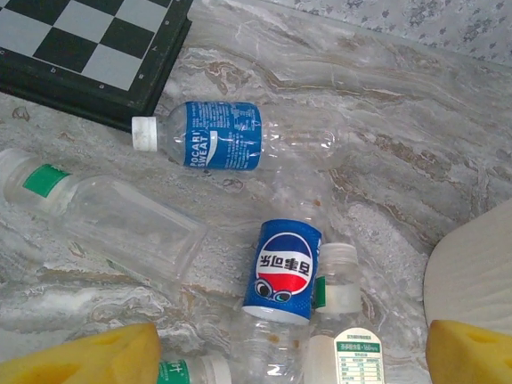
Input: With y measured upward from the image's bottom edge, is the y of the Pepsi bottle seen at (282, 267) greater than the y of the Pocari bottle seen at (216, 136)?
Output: no
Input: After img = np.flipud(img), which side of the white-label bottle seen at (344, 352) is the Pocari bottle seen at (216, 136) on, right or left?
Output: left
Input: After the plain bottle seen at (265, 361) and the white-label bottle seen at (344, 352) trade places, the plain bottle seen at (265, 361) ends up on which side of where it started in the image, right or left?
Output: right
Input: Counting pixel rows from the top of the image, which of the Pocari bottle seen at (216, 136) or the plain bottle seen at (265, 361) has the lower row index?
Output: the Pocari bottle
